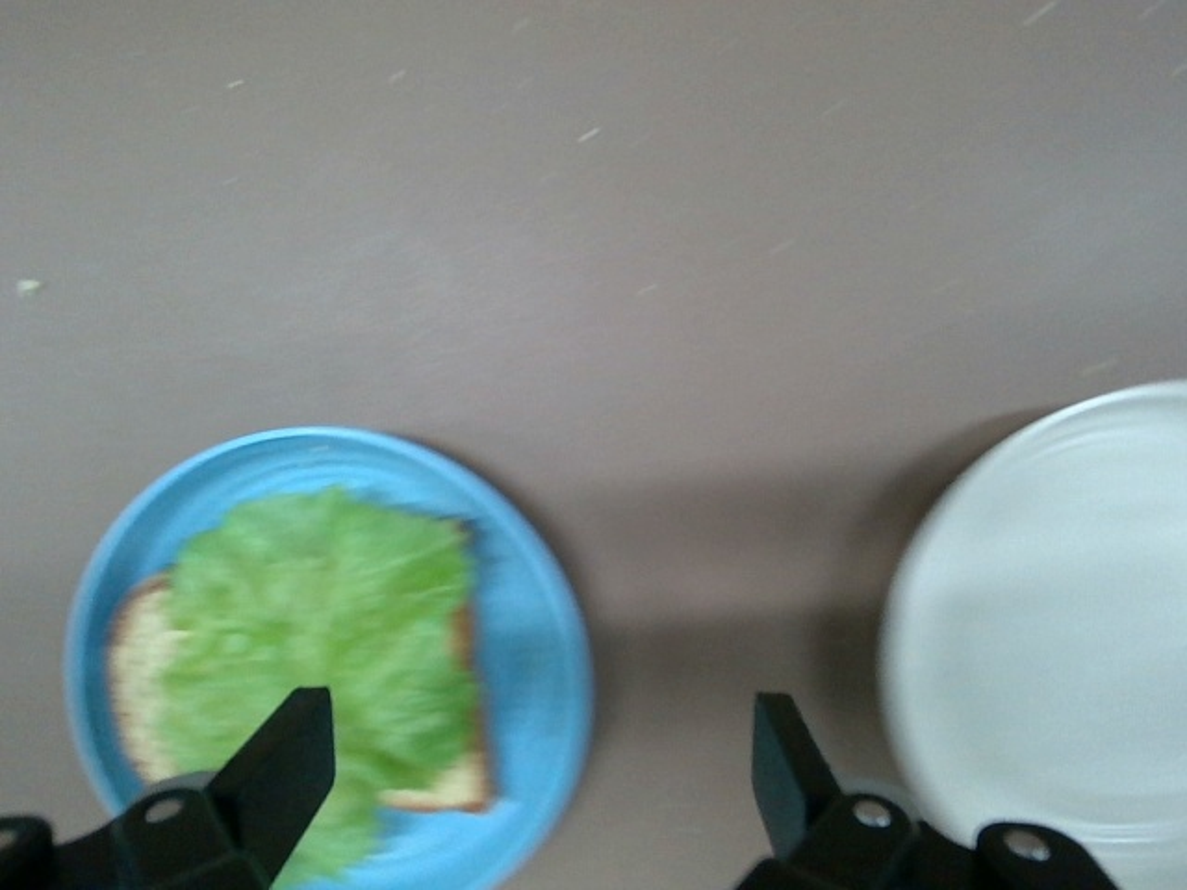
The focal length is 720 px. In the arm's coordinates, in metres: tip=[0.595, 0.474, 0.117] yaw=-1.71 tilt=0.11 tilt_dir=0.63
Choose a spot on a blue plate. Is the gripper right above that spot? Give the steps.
Blue plate: at (533, 648)
Going straight down, the gripper lands at: (591, 590)
Offset right in the picture ~ -0.021 m
Offset up in the picture ~ -0.018 m
Picture right, in the arm's axes = (cos(yaw), sin(yaw)) = (cos(-1.71), sin(-1.71)) = (-0.139, -0.990)
Picture up, in the arm's axes = (-sin(yaw), cos(yaw)) = (0.990, -0.139)
Move = offset right * picture right + offset up * picture up = -0.021 * (-0.139, -0.990) + (-0.018) * (0.990, -0.139) = (-0.015, 0.023) m
Goal = tip + move = (0.595, 0.474) + (-0.015, 0.023) = (0.580, 0.497) m
Length of the move = sqrt((-0.015)**2 + 0.023**2) = 0.027 m
Lined up (within 0.02 m)? 0.027 >= 0.02, so no
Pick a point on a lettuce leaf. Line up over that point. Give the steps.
Lettuce leaf: at (327, 588)
Going straight down, the gripper lands at: (591, 590)
Offset right in the picture ~ -0.090 m
Offset up in the picture ~ 0.009 m
Picture right, in the arm's axes = (cos(yaw), sin(yaw)) = (cos(-1.71), sin(-1.71)) = (-0.139, -0.990)
Picture up, in the arm's axes = (-sin(yaw), cos(yaw)) = (0.990, -0.139)
Move = offset right * picture right + offset up * picture up = -0.090 * (-0.139, -0.990) + 0.009 * (0.990, -0.139) = (0.021, 0.088) m
Goal = tip + move = (0.595, 0.474) + (0.021, 0.088) = (0.616, 0.562) m
Length of the move = sqrt(0.021**2 + 0.088**2) = 0.090 m
Already lined up (within 0.02 m)? 0.090 >= 0.02, so no
